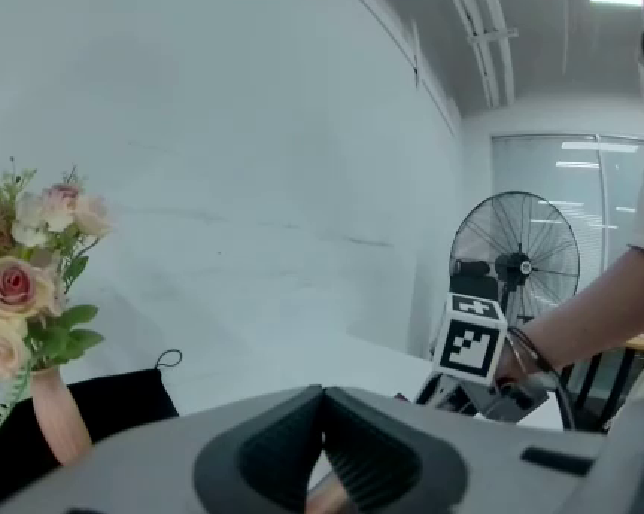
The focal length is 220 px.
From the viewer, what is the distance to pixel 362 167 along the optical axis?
0.73 metres

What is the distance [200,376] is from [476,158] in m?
2.75

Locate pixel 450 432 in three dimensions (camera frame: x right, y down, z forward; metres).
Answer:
(0.043, 0.057, 0.055)

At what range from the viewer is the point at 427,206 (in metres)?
1.22

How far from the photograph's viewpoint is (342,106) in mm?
632

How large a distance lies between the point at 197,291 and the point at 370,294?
23.66 inches

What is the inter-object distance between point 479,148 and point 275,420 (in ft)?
9.15

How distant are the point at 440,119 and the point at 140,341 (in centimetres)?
199.3

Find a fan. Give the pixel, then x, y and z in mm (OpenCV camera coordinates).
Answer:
(513, 252), at (976, -40, 939)

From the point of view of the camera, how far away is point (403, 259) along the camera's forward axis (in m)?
1.01

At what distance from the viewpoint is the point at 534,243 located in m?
0.88

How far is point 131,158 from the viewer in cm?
28.5

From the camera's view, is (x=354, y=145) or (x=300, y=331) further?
(x=354, y=145)

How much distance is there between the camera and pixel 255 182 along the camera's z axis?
17.83 inches

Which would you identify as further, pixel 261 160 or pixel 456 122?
pixel 456 122

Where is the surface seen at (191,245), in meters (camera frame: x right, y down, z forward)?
(-0.231, -0.024, 0.370)

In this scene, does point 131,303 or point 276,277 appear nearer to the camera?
point 131,303

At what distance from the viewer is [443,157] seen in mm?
1460
